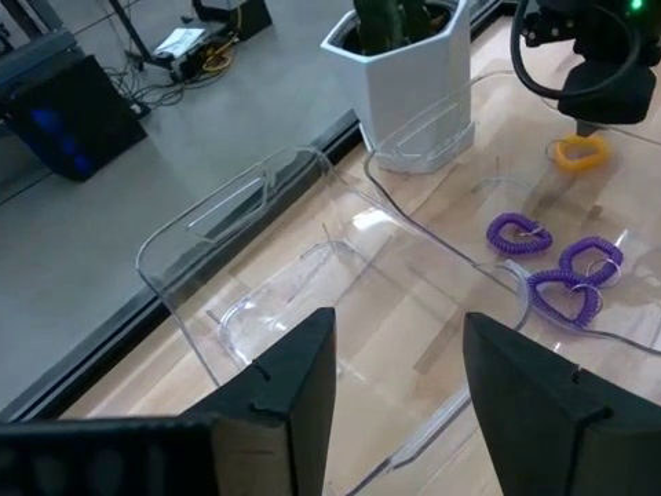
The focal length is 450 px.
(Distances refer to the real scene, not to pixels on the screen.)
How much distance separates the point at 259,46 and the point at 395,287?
10.444 ft

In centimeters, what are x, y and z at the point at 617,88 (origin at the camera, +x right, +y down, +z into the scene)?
(21.8, -12.1, 32.2)

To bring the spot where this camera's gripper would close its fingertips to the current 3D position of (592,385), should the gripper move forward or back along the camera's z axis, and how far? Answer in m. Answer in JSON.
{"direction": "back", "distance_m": 0.042}

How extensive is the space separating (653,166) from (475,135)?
179 millimetres

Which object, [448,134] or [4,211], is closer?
[448,134]

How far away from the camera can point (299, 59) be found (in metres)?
2.88

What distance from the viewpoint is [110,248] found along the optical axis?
2.08 m

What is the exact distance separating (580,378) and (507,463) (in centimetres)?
2.3

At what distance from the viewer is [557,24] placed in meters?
0.35

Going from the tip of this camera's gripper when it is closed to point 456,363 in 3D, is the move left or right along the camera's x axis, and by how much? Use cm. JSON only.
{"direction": "right", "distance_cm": 7.7}

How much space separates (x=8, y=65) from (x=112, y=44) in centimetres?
97.8

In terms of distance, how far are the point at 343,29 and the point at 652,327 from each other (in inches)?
14.56

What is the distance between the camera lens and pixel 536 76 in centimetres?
53.7

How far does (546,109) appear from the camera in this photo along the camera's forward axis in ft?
1.61

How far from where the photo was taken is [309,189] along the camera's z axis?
0.51m

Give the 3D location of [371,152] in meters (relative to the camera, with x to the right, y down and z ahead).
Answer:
(0.046, -0.107, 0.500)

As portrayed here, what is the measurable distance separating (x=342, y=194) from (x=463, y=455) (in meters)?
0.29

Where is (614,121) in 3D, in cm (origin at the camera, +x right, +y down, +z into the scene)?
(22.7, -10.1, 33.7)

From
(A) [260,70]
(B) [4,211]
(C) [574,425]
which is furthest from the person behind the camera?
(A) [260,70]

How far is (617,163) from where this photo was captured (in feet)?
1.35

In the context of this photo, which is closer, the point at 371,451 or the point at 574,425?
the point at 574,425

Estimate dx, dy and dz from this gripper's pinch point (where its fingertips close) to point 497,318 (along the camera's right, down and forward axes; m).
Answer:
(0.114, 0.036, 0.235)

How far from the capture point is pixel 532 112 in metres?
0.49

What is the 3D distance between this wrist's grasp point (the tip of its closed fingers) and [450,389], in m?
0.24

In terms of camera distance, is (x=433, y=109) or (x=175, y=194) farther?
(x=175, y=194)

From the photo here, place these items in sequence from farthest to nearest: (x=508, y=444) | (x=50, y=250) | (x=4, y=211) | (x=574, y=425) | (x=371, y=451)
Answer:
(x=4, y=211) → (x=50, y=250) → (x=371, y=451) → (x=508, y=444) → (x=574, y=425)

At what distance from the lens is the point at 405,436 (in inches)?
12.05
